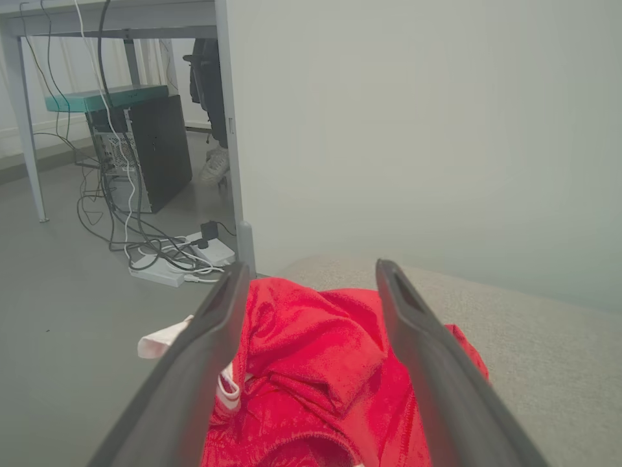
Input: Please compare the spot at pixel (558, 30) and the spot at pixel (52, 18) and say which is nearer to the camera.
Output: The spot at pixel (558, 30).
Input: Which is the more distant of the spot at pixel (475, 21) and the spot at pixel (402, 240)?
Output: The spot at pixel (402, 240).
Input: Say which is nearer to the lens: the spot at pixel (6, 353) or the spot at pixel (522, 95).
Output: The spot at pixel (522, 95).
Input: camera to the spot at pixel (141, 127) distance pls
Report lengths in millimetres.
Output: Approximately 1145 millimeters.
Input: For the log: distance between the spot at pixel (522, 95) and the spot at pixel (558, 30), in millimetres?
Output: Approximately 100 millimeters.
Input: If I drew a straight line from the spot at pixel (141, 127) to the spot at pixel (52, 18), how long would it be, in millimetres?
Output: Approximately 382 millimeters.
